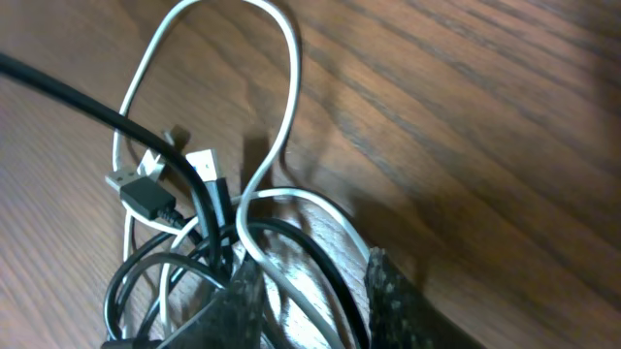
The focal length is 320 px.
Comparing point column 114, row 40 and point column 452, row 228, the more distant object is point column 114, row 40.
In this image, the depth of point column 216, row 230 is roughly 4.8 inches.
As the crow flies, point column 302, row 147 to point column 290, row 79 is 1.2 inches.
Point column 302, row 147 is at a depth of 5.4 inches.
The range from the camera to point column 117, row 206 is 6.7 inches.
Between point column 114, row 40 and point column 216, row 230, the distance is 5.3 inches.
